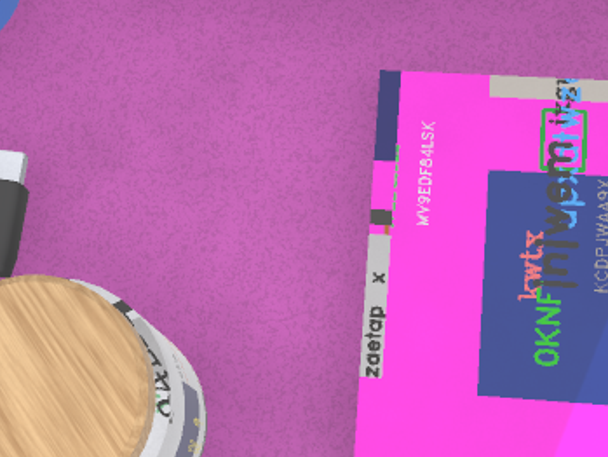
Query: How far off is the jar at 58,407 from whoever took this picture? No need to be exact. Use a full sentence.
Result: From the viewpoint of this photo, the jar at 58,407 is 0.35 m away.
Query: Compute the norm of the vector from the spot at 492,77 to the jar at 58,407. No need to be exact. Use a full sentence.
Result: As the crow flies, the spot at 492,77 to the jar at 58,407 is 0.17 m.
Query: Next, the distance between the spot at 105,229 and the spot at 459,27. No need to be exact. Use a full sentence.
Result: Taking depth into account, the spot at 105,229 and the spot at 459,27 are 0.13 m apart.
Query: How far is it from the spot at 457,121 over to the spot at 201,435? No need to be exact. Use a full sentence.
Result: The real-world distance between the spot at 457,121 and the spot at 201,435 is approximately 0.12 m.
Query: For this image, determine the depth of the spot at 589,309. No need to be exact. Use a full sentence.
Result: From the viewpoint of this photo, the spot at 589,309 is 0.43 m away.
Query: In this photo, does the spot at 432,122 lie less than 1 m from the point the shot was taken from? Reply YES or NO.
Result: YES.
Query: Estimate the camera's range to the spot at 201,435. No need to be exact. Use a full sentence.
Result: Measured from the camera, the spot at 201,435 is 0.43 m away.
